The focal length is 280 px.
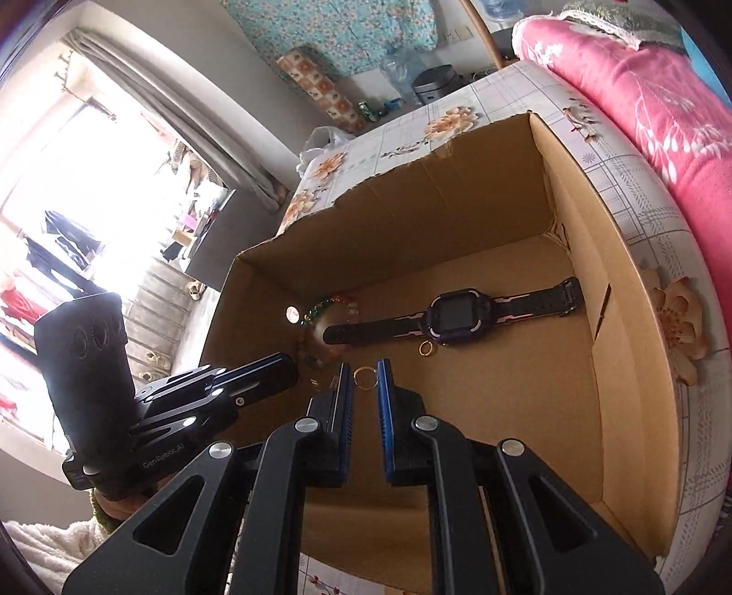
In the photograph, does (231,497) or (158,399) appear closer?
(231,497)

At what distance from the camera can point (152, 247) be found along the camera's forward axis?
1.924 meters

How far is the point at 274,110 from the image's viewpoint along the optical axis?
1.433m

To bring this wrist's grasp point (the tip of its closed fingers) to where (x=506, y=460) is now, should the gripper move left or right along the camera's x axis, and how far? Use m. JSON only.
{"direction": "right", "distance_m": 0.037}

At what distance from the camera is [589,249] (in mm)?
106

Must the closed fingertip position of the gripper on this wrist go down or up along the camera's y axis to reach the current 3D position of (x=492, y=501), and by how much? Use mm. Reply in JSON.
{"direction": "down", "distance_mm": 18}

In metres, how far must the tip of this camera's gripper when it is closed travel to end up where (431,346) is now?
0.105

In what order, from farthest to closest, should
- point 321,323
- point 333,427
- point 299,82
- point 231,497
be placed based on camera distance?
point 299,82 → point 321,323 → point 333,427 → point 231,497

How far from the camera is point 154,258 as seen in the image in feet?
6.400

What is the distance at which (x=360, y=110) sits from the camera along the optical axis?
163.6 cm

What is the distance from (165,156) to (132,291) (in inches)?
48.36

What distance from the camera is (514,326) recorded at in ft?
0.602

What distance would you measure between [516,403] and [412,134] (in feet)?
1.427

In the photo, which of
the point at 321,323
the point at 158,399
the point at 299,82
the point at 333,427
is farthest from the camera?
the point at 299,82

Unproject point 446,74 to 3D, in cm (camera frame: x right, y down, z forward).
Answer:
(44.8, -121.8, 108.4)

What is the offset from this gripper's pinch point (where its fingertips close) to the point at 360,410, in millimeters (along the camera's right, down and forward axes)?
(-3, 58, 103)

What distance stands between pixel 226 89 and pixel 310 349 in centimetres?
171.0

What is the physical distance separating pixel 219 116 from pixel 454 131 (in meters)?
1.632

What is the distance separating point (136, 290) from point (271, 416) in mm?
2418

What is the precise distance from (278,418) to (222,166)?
5.792 feet

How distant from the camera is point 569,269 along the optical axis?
0.171 m

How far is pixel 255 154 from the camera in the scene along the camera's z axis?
61.82 inches

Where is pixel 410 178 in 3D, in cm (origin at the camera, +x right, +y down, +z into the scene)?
(3.2, -8.4, 17.7)

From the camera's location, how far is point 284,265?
276 millimetres

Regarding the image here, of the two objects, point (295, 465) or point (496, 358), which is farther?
point (496, 358)

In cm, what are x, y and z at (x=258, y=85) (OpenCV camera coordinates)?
(-67.3, -140.0, 132.4)

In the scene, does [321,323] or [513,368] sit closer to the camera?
[513,368]
